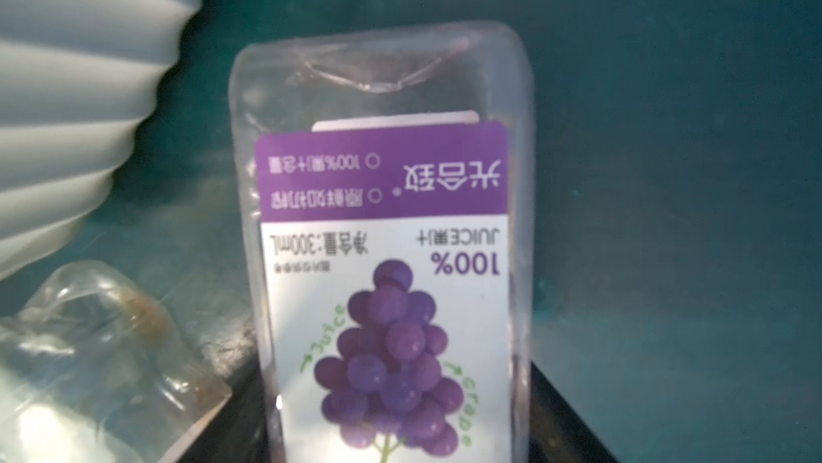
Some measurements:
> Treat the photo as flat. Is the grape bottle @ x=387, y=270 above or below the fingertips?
above
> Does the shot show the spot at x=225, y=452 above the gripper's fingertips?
no
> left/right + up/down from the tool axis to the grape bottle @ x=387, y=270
0.0 inches to the right, 1.7 inches up
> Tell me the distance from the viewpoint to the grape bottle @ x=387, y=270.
2.6 inches
